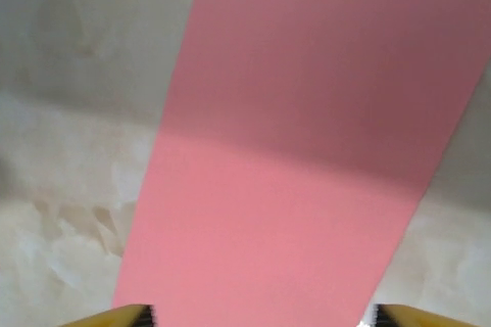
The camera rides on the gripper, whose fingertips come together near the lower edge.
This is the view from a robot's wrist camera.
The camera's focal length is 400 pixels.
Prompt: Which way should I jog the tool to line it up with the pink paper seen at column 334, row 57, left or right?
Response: Right, that's it.

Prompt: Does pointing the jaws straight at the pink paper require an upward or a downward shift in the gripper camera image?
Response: Up, in its own frame.

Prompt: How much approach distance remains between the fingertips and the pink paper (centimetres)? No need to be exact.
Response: About 7 cm, forward only.

